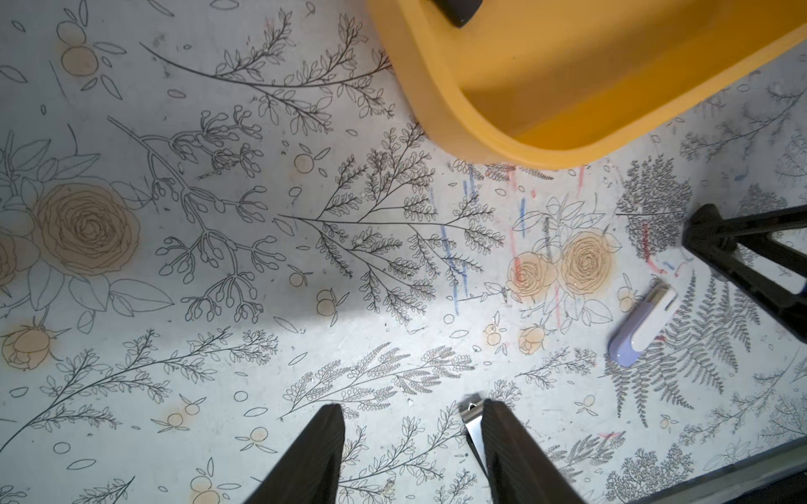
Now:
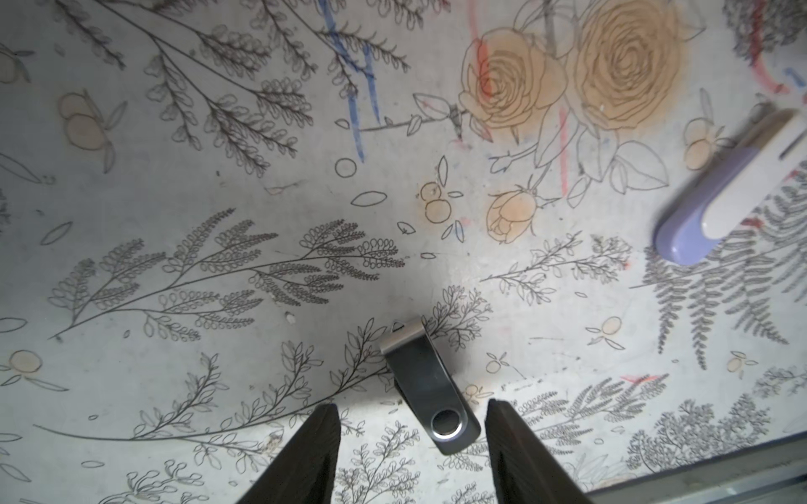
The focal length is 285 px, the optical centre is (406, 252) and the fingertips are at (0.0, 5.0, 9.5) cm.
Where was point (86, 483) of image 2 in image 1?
out of view
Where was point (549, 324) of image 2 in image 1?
[553, 401]
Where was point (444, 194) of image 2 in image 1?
[497, 330]
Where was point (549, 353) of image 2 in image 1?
[554, 419]
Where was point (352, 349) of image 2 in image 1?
[442, 420]
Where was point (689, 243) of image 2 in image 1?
[625, 353]
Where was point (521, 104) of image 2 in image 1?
[536, 284]
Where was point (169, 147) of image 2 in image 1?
[364, 312]
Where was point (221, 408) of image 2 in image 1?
[362, 462]
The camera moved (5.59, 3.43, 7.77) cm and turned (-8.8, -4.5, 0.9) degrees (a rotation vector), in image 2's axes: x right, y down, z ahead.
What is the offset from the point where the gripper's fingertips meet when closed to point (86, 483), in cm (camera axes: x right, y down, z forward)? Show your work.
Match in image 1: out of view, so can't triangulate
Estimated depth ≈ 10.4 cm
Right of the camera ≈ -11.8 cm
Down from the camera ≈ 7.9 cm
From the fingertips = (right, down, depth) - fingertips = (-11.8, 7.9, 10.4) - (0.0, 5.0, 9.5) = (-11.8, 2.9, 0.9) cm
Between the fingers? no
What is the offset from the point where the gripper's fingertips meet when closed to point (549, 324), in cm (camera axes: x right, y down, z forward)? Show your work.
Match in image 1: (553, 401)
Lens distortion: small, but non-square pixels can throw off triangulation
Estimated depth ≈ 11.3 cm
Right of the camera ≈ 5.7 cm
Down from the camera ≈ 2.7 cm
From the fingertips = (right, down, depth) - fingertips = (5.7, 2.7, 11.3) - (0.0, 5.0, 9.5) = (5.7, -2.3, 1.8) cm
Between the fingers? no
